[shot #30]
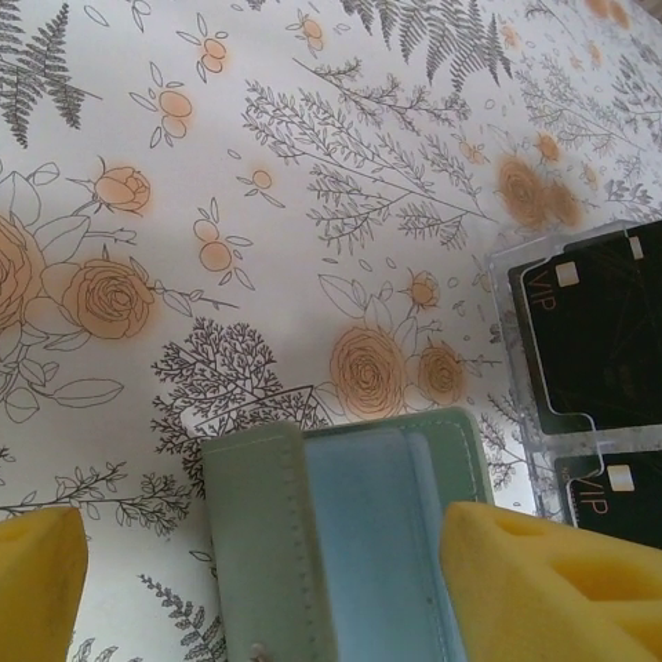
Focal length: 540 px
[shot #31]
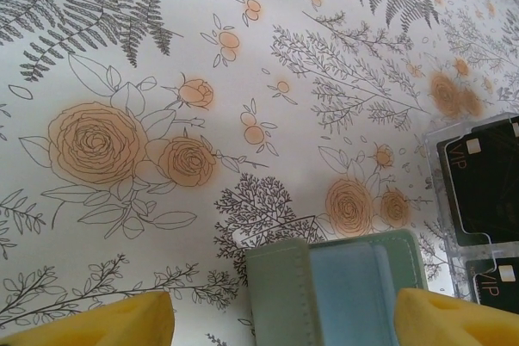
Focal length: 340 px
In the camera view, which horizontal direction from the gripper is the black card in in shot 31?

right

